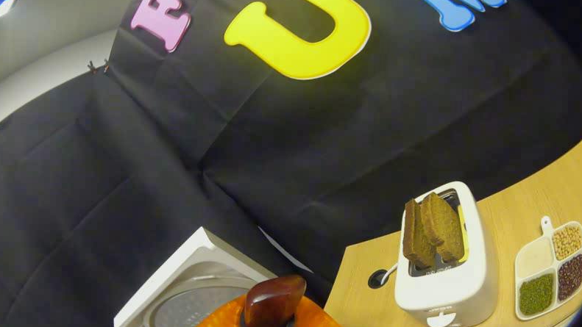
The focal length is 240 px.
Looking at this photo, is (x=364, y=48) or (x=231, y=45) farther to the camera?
(x=231, y=45)

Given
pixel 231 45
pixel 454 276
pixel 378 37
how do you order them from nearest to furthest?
1. pixel 454 276
2. pixel 378 37
3. pixel 231 45

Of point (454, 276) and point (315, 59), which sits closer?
point (454, 276)

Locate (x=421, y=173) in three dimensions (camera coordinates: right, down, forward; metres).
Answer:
(0.310, 0.015, 0.496)

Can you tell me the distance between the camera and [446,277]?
0.19 metres

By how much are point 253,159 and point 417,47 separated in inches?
21.32

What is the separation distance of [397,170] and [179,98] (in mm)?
629

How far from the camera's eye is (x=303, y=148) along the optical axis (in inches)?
23.53

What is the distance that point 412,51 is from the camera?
38.0cm

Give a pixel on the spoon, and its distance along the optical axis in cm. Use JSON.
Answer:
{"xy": [271, 314], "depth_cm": 8.5}

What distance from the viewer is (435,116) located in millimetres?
423

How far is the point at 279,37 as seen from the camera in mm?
473

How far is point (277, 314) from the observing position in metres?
0.09

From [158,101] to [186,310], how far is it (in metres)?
0.68

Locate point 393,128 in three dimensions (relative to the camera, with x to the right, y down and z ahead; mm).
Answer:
(225, -93, 481)

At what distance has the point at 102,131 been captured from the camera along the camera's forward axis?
64.5 centimetres

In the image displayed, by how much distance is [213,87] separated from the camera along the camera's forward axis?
0.59 meters
